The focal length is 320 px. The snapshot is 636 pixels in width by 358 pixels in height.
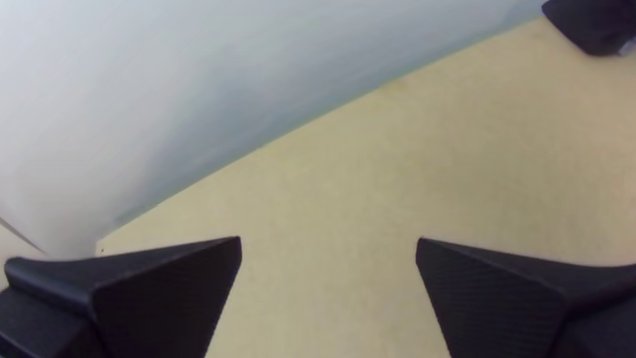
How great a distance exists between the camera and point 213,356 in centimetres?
31.4

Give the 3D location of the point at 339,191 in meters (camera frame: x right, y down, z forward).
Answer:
(0.027, 0.015, 0.389)

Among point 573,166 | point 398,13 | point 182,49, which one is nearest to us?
point 573,166

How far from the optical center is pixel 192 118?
1.724 ft

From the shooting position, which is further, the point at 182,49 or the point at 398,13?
the point at 398,13

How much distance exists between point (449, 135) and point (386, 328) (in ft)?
0.816

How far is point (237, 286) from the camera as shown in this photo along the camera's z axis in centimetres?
35.8

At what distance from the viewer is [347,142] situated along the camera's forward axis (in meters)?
0.428

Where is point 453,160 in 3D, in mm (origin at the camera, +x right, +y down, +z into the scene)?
(166, -22, 360)

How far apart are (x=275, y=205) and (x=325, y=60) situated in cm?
28.3

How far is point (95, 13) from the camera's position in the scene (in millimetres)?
330

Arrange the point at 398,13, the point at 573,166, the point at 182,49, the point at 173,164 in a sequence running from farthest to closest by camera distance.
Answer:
the point at 173,164
the point at 398,13
the point at 182,49
the point at 573,166

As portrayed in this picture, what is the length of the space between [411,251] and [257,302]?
0.181m

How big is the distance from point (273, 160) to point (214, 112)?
17.2 cm

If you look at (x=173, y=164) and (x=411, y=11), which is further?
(x=173, y=164)

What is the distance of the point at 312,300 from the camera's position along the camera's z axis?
0.322 metres

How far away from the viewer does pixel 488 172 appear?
33.5cm

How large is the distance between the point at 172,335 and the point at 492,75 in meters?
0.503

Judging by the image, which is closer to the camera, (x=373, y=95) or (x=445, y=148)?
(x=445, y=148)

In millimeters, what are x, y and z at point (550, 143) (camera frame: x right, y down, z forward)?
(299, -42, 323)

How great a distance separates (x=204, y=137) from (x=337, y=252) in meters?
0.358

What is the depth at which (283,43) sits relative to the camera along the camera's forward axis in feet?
1.586

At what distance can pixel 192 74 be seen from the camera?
0.467 metres
